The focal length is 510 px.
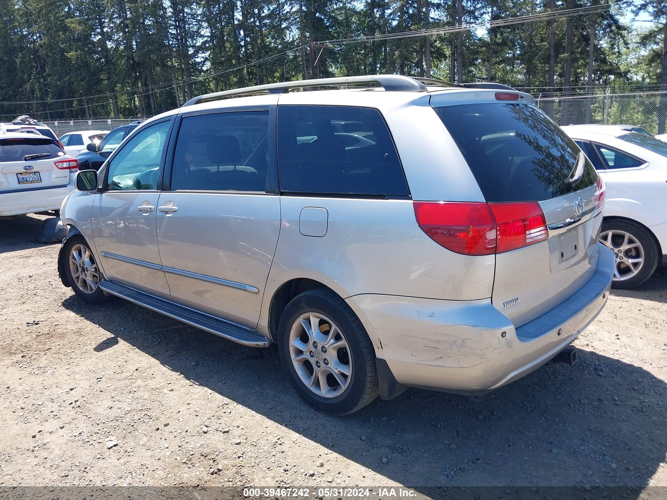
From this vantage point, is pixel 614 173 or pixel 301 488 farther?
pixel 614 173

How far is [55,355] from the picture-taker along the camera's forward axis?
4.31m

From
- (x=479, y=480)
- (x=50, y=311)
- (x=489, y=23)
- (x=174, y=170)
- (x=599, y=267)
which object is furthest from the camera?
(x=489, y=23)

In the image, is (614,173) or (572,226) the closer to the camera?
(572,226)

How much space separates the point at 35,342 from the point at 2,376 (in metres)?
0.62

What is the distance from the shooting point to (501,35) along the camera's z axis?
145ft

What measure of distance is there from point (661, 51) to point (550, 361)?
38.5 m

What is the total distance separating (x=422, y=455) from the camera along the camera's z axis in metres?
2.85

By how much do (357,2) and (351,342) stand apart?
5406 centimetres

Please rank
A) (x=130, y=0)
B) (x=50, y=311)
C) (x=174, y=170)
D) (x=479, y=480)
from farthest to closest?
(x=130, y=0) → (x=50, y=311) → (x=174, y=170) → (x=479, y=480)

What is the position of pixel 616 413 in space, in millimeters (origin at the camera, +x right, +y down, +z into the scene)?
(1744, 1008, 3162)

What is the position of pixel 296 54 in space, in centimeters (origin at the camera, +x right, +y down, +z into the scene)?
(-360, -1909, 5000)

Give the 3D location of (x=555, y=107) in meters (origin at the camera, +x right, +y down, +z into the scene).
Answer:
(8.24, -5.29, 19.00)

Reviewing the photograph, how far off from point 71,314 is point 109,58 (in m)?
66.8

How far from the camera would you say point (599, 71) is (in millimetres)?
40719

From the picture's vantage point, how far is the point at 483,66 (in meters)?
46.8

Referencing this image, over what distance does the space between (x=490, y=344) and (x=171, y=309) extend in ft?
8.66

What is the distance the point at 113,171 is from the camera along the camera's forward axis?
470 centimetres

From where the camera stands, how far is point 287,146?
330 cm

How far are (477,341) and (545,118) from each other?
1.79 m

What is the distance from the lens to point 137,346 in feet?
14.5

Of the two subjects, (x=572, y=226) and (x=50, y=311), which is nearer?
(x=572, y=226)

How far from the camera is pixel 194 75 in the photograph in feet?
191
